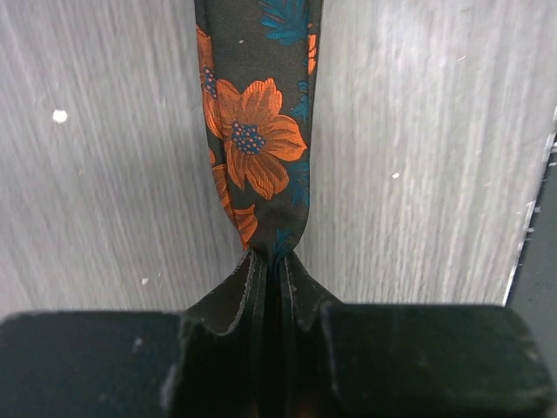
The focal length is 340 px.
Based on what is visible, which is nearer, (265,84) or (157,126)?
(265,84)

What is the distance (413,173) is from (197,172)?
0.287 feet

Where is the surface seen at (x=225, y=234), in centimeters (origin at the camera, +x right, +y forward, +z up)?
(-2.4, 15.1, -1.1)

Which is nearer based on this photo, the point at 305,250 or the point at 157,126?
the point at 157,126

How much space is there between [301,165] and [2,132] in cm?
12.1

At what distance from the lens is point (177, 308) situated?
17.0 centimetres

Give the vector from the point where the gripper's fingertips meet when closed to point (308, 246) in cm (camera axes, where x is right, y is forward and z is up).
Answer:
(1.6, 0.3, 0.3)

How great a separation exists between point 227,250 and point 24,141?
94 mm

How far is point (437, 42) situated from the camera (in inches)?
4.58

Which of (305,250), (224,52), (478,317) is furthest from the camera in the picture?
(305,250)

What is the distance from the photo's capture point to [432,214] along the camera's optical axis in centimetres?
14.3

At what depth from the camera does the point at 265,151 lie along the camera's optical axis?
4.68 inches

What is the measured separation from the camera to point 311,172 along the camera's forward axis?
0.138 m

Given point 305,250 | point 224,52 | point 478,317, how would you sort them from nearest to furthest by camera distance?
point 478,317
point 224,52
point 305,250

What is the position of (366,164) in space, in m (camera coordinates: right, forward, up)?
(0.035, 0.136, 0.019)

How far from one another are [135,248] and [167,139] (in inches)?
2.16

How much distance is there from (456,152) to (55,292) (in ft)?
0.641

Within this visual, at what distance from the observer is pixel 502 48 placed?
0.116 meters

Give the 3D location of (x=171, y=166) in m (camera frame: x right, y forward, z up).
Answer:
(-0.044, 0.139, 0.018)

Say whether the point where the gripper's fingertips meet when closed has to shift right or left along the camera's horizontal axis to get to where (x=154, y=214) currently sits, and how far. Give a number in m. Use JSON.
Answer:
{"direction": "left", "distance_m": 0.051}

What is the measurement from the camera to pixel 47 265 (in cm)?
16.2

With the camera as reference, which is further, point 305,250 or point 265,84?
point 305,250

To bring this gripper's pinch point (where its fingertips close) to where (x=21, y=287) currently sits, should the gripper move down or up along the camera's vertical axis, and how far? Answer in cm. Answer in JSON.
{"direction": "down", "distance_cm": 2.0}

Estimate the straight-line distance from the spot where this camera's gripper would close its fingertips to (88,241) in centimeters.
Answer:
8.5

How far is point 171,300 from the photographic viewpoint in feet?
0.552

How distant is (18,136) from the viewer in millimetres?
136

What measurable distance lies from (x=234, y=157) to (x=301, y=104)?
2.9 cm
